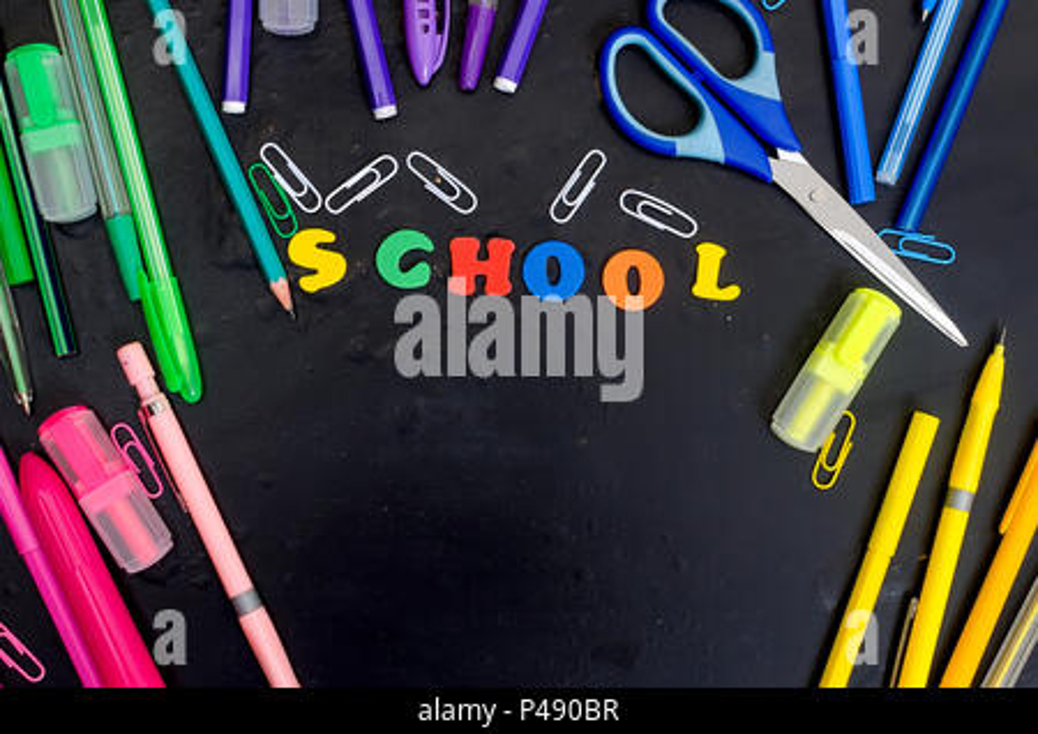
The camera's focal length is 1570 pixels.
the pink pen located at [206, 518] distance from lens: 23.1 inches.
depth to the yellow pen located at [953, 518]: 23.4 inches.
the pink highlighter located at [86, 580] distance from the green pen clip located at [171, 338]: 3.7 inches.
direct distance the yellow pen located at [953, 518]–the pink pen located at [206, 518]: 11.1 inches.
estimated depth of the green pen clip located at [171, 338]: 23.3 inches.
